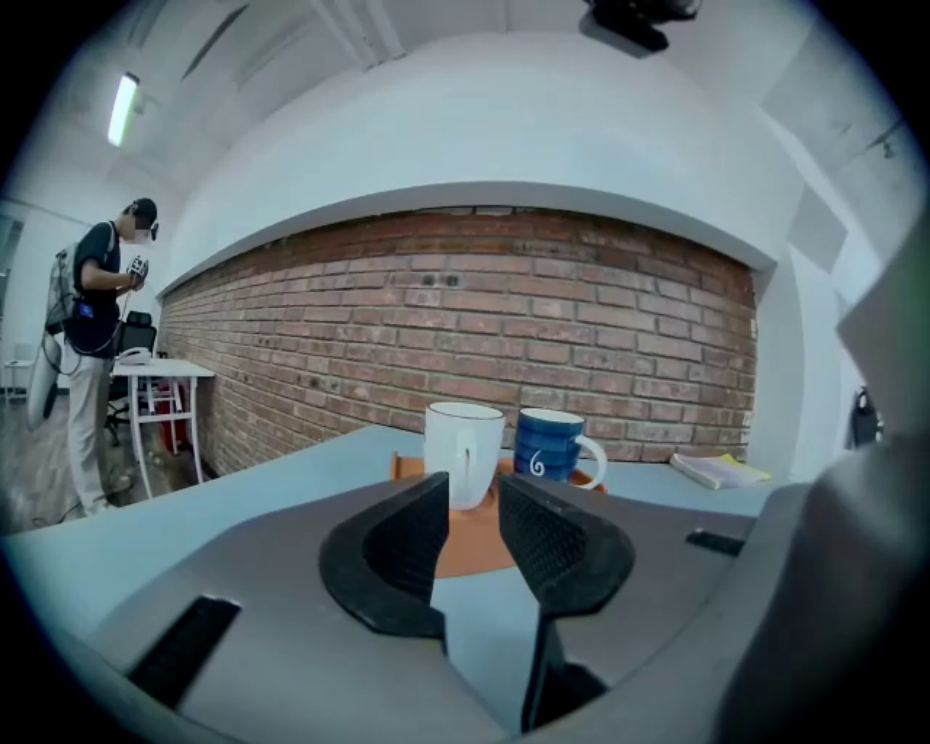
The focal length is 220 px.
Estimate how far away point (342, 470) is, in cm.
32.9
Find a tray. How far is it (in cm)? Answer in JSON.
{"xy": [475, 548], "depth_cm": 16.8}
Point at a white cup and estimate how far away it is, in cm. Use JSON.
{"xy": [462, 435], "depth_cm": 16.3}
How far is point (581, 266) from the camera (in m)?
0.521
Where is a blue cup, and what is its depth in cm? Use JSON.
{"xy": [550, 441], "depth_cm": 20.2}
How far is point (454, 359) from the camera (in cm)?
57.8
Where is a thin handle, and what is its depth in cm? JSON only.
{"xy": [586, 442], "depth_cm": 19.4}
